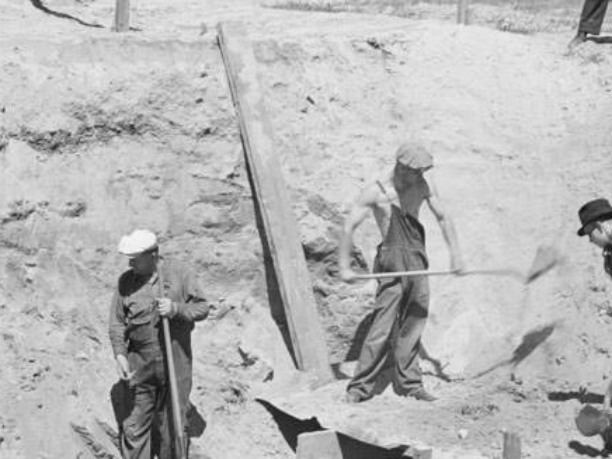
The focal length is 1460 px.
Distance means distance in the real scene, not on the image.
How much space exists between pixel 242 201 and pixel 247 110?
27.5 inches

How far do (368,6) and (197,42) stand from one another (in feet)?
12.2

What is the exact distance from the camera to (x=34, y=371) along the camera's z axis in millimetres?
9802

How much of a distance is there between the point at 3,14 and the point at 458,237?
4.42 m

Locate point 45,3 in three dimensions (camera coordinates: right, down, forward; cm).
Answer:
(-230, -199, 1322)

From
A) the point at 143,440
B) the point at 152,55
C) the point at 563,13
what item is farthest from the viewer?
the point at 563,13

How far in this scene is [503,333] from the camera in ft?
34.4

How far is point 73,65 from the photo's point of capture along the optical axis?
10873 millimetres

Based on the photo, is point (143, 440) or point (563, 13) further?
point (563, 13)

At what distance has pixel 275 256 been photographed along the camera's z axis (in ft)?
35.1

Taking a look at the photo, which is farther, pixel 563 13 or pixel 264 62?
pixel 563 13

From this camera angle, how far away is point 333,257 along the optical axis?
10876mm

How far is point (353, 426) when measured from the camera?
31.8ft

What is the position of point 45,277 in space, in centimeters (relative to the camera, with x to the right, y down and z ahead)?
(-180, 33, 1021)

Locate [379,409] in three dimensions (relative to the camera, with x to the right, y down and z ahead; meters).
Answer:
(0.50, 1.23, 9.91)

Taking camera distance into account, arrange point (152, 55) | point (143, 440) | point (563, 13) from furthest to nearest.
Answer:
point (563, 13)
point (152, 55)
point (143, 440)

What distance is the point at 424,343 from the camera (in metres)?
10.6

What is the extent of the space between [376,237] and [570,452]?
8.91 feet

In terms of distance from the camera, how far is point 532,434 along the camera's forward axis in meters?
9.18

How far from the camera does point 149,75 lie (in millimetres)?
11021

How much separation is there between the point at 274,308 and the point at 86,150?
178 cm

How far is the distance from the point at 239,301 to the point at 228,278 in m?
0.19

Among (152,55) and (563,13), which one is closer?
(152,55)
